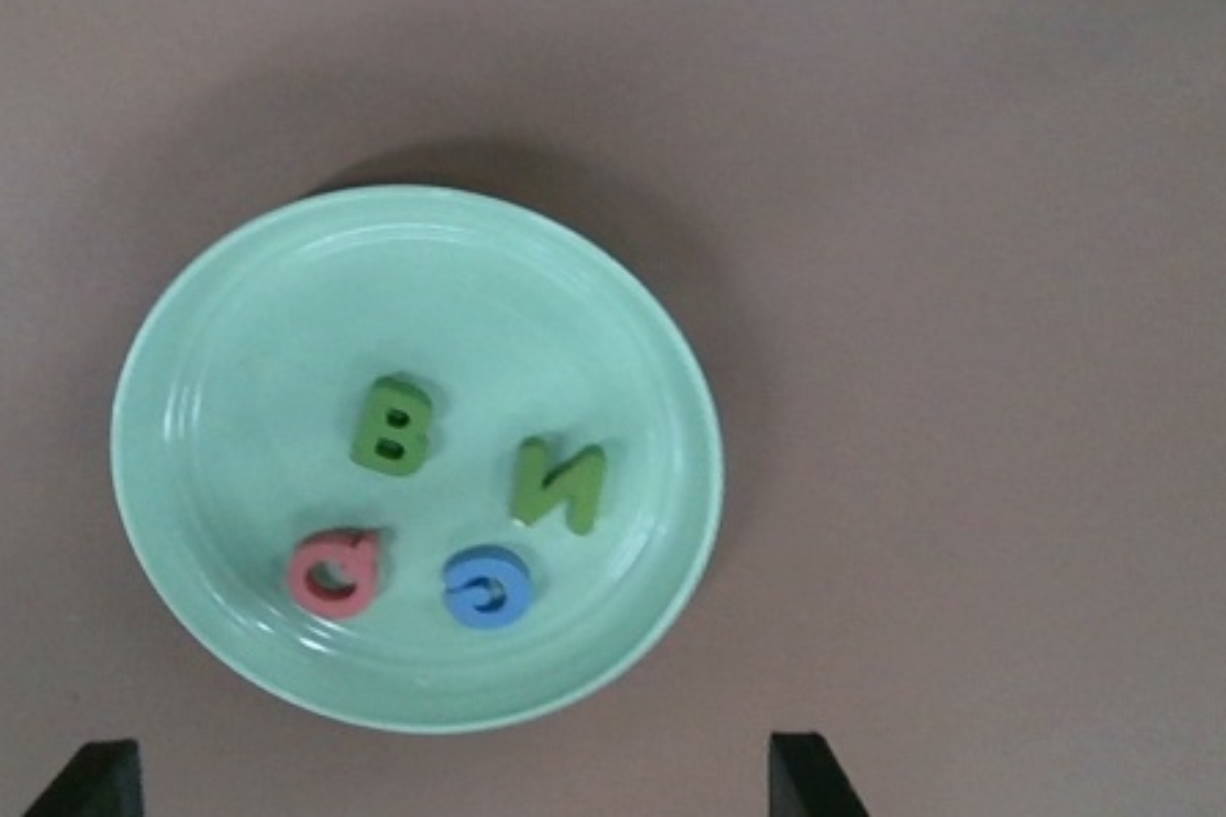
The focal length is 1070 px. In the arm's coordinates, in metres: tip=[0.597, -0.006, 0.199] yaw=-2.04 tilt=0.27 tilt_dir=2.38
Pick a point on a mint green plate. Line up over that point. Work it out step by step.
Mint green plate: at (454, 292)
Going straight down, the gripper lands at: (533, 327)
Offset right in the picture ≈ -0.026 m
Offset up in the picture ≈ 0.013 m
Picture right, in the arm's axes = (cos(yaw), sin(yaw)) = (cos(-2.04), sin(-2.04)) = (-0.452, -0.892)
Picture up, in the arm's axes = (-sin(yaw), cos(yaw)) = (0.892, -0.452)
Move = offset right · picture right + offset up · picture up = -0.026 · (-0.452, -0.892) + 0.013 · (0.892, -0.452) = (0.023, 0.017) m
New position = tip + move = (0.597, -0.006) + (0.023, 0.017) = (0.620, 0.011) m
Length of the move = √(0.023² + 0.017²) = 0.029 m
Lined up to begin with (within 0.02 m)? 0.029 ≥ 0.02, so no
